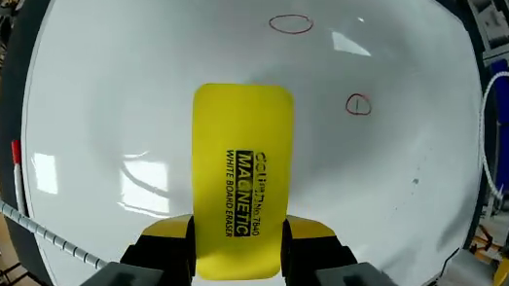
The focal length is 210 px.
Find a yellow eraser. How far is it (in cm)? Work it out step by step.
Location: (243, 122)
Edges: (193, 181), (288, 183)
Size in the image = √((288 - 193)² + (183 - 181)²) = 95 px
True size ≈ 4.3 cm
Distance from the camera = focal length × true size / size in the image = 210 × 4.3 / 95 = 9.5 cm
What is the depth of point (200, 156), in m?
0.087
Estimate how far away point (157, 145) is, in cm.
18.4
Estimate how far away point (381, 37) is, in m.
0.193
